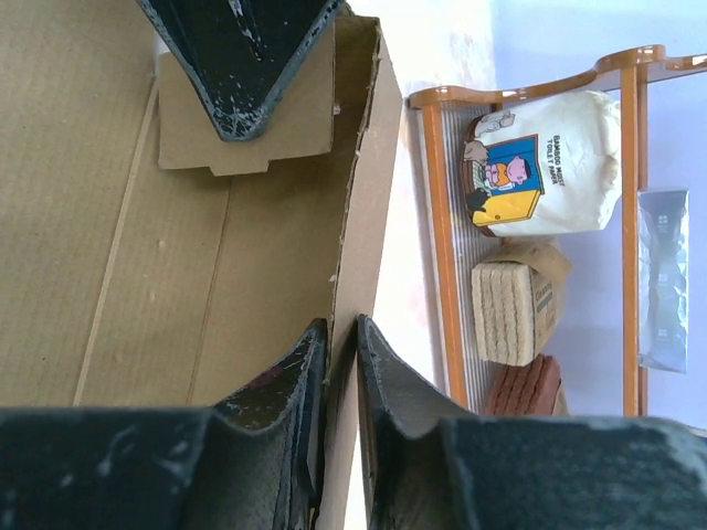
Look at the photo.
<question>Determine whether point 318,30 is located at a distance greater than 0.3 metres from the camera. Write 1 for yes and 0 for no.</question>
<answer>0</answer>
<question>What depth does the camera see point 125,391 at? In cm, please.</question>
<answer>The depth is 17.7 centimetres.</answer>
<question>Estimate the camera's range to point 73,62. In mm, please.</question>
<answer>Approximately 161 millimetres.</answer>
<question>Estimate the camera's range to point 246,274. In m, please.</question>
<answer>Approximately 0.210 metres.</answer>
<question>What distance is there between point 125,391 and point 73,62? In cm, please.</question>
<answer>I get 13.0 centimetres.</answer>
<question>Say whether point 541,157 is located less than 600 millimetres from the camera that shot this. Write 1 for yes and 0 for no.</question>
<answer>1</answer>
